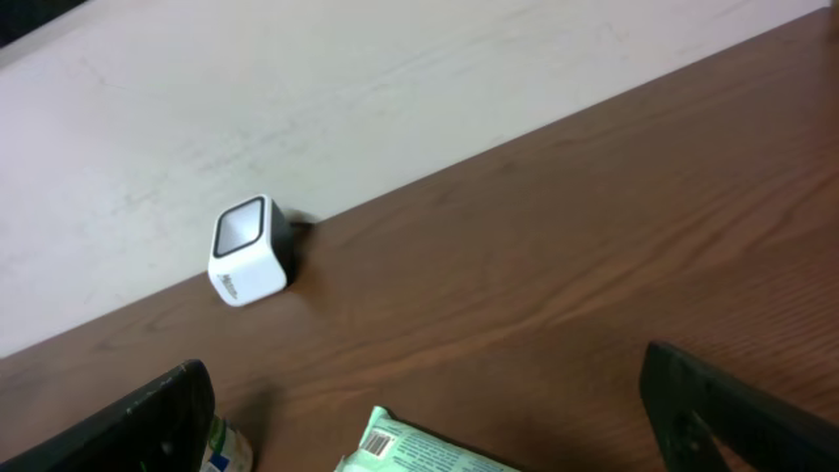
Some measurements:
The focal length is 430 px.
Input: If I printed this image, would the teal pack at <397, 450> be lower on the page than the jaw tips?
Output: yes
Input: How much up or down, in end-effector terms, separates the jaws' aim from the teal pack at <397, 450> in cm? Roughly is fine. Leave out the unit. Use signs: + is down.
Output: 15
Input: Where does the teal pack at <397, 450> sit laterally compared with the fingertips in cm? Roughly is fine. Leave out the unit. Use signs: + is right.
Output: -1
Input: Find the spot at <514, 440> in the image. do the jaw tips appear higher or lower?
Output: higher
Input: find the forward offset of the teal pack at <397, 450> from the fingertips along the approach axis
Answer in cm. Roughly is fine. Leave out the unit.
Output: 10
